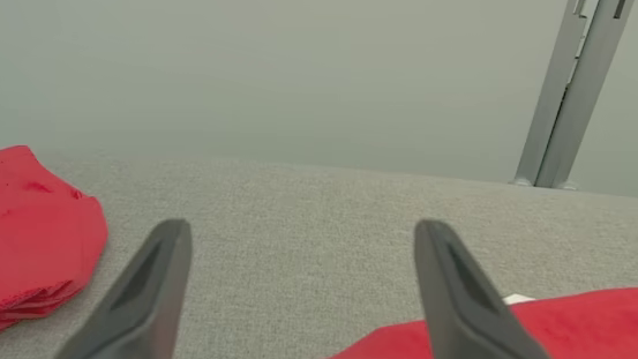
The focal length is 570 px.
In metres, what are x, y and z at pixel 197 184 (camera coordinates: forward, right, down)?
(0.430, -0.093, 0.004)

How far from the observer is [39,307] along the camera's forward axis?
0.273 metres

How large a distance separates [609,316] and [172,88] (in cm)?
62.9

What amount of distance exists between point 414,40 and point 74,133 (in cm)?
48.0

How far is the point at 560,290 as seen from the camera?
1.132ft

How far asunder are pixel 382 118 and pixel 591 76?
0.872ft

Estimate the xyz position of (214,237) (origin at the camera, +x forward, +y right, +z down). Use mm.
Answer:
(361, -68, 38)

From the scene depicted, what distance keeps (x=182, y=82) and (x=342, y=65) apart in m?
0.211

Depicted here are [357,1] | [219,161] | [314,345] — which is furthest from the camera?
[357,1]

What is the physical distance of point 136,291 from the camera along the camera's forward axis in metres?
0.086

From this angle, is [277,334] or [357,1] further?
[357,1]

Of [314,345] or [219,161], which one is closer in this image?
[314,345]

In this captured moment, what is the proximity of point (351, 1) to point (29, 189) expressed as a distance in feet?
1.531

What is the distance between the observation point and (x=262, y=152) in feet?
2.587

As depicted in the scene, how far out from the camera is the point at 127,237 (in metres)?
0.353

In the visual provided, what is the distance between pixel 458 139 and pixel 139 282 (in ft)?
2.412

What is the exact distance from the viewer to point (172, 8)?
2.312 feet

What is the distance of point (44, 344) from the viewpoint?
0.869ft

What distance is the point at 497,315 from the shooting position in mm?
85

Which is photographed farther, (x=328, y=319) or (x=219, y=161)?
(x=219, y=161)

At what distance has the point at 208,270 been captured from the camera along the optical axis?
0.328 m

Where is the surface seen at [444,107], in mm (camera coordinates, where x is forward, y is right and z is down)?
(764, 165, -94)

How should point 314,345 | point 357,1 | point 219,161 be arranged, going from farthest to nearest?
1. point 357,1
2. point 219,161
3. point 314,345
